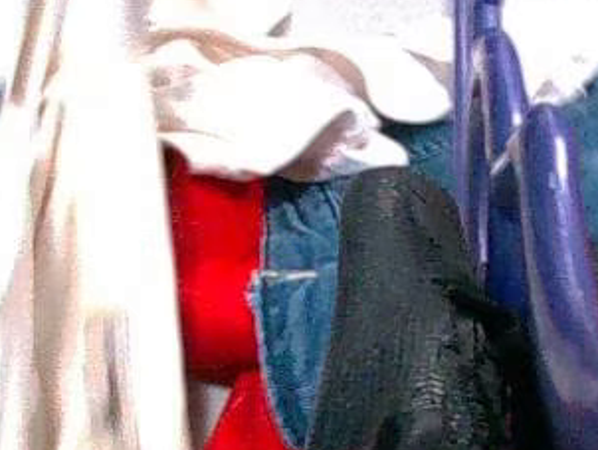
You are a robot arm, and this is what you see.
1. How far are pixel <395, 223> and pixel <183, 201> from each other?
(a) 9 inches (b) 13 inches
a
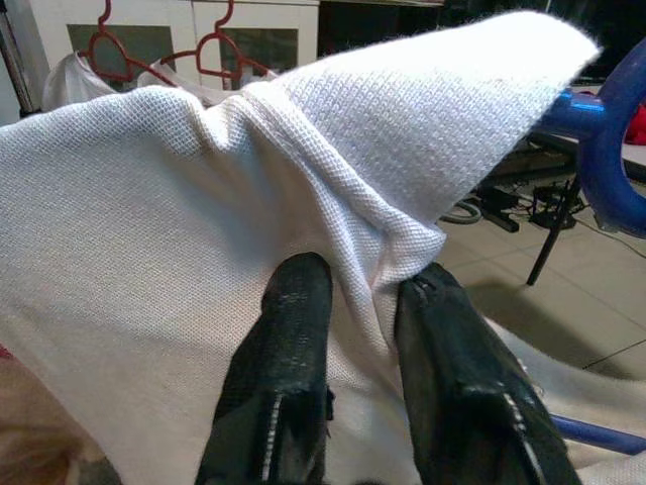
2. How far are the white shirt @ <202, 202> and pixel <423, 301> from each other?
2 inches.
